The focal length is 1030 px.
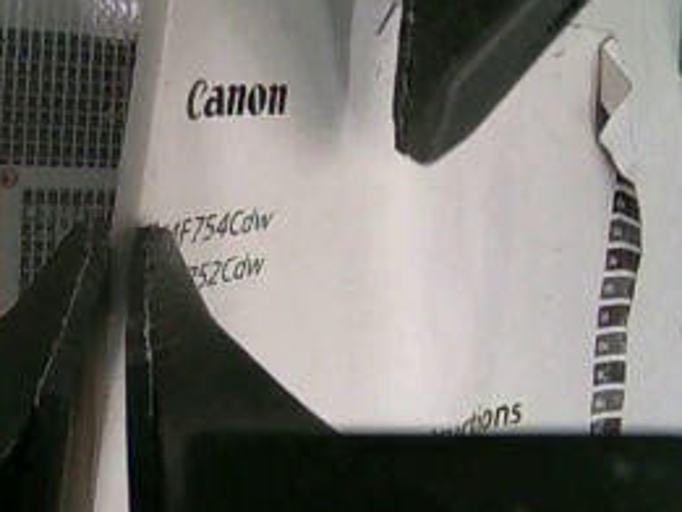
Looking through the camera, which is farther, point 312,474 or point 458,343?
point 458,343

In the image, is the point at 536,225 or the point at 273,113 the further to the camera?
the point at 536,225

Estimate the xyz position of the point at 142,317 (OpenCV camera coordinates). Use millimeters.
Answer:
(-21, 6, 107)

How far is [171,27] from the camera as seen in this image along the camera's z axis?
0.470 ft

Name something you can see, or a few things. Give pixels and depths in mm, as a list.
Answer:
- white Canon booklet (374, 283): 205 mm

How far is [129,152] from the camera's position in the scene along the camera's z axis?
144 mm

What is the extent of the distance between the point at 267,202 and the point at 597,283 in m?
0.139

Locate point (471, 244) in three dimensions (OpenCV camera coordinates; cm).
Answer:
(2.8, -0.3, 23.2)

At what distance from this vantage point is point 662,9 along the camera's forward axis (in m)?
0.318

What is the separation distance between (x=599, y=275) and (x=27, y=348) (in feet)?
0.704

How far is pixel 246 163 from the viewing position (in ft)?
0.542

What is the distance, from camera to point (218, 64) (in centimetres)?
15.4

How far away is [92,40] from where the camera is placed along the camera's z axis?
0.705ft

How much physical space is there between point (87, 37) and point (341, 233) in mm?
73

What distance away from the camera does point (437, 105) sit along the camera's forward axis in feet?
0.504

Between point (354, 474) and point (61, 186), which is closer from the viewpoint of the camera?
point (354, 474)

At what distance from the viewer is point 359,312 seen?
0.203m

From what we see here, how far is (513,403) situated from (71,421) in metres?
0.194
